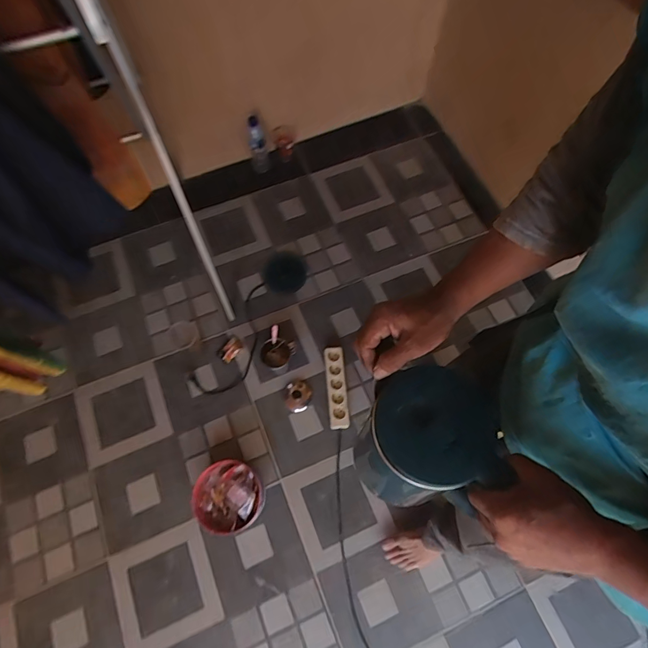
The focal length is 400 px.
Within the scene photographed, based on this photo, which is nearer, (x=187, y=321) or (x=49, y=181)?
(x=49, y=181)

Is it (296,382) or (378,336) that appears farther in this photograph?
(296,382)

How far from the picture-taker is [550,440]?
40.9 cm

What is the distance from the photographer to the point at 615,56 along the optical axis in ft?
3.527

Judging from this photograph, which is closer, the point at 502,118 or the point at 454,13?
the point at 454,13

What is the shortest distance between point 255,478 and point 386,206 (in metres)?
0.983

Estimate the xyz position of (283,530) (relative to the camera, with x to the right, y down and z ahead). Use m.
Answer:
(-0.107, 0.548, 1.057)

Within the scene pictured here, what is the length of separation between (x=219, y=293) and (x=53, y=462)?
0.648 metres

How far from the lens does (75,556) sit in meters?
1.009

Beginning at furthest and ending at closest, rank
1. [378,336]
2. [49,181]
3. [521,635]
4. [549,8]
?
[549,8], [521,635], [49,181], [378,336]

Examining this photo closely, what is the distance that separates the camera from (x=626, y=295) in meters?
0.241

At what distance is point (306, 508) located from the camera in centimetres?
108.0

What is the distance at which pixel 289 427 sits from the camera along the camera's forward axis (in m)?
1.162

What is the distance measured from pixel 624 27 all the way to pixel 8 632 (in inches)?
85.34

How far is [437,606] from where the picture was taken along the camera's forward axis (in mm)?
994

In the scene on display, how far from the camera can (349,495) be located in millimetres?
1094

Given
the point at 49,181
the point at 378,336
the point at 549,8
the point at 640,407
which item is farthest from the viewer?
the point at 549,8

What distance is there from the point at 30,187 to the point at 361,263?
3.032 ft

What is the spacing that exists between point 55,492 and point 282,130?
4.233 feet

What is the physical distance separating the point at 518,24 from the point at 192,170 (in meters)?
1.103

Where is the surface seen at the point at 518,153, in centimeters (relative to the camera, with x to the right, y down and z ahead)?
(59.5, -52.1, 121.6)

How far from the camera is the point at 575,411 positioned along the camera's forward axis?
1.260 feet

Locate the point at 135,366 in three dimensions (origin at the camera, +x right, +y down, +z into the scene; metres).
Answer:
(-0.565, 0.127, 1.187)
